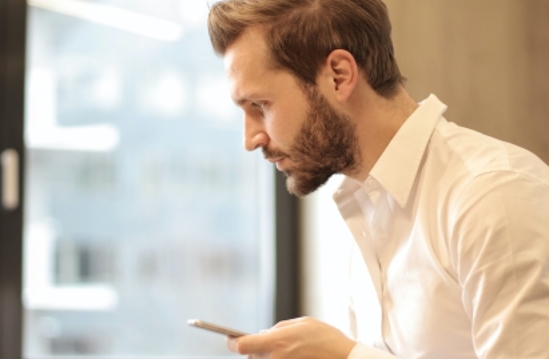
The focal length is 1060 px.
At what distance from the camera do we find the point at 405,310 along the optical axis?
5.30 feet

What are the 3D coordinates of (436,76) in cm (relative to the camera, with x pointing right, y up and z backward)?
(45, 28, -292)

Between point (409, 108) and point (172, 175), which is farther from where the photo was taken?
point (172, 175)

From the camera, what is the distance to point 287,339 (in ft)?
4.35

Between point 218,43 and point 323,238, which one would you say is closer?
point 218,43

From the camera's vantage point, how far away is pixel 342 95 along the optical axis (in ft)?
5.65

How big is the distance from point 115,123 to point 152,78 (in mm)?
182

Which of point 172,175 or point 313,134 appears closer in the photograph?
point 313,134

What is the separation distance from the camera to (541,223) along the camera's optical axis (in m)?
1.38

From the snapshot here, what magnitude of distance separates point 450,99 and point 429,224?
1399 millimetres

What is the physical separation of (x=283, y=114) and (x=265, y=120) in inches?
1.9

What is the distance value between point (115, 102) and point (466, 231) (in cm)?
190

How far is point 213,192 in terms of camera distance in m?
3.22

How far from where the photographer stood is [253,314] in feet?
10.5

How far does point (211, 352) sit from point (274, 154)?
1.48 m

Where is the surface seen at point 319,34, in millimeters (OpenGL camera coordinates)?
(75, 239, -1734)

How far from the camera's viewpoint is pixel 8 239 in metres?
2.96

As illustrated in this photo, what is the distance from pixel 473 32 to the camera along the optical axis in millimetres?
2972

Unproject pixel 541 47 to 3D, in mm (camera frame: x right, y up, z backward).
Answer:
(767, 380, -3031)

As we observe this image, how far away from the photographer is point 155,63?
3187mm

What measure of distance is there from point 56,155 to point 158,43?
1.52 feet
